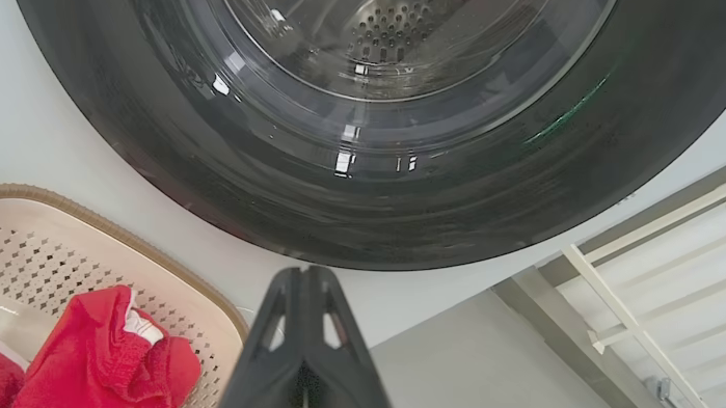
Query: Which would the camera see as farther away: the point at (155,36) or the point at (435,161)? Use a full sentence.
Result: Of the pair the point at (155,36) and the point at (435,161), the one farther out is the point at (435,161).
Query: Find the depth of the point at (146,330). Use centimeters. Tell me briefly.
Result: The scene depth at the point at (146,330) is 46.8 cm.
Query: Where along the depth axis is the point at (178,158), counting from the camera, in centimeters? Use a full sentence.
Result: From where the picture was taken, the point at (178,158) is about 41.7 cm away.
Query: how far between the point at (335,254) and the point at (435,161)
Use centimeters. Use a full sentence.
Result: In the real scene, the point at (335,254) and the point at (435,161) are separated by 11.7 cm, point to point.
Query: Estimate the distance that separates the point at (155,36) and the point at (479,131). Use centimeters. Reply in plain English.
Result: Straight-line distance, the point at (155,36) to the point at (479,131): 26.6 cm.
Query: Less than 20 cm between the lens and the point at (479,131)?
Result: no
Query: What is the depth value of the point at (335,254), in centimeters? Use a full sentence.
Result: In this image, the depth of the point at (335,254) is roughly 43.7 cm.
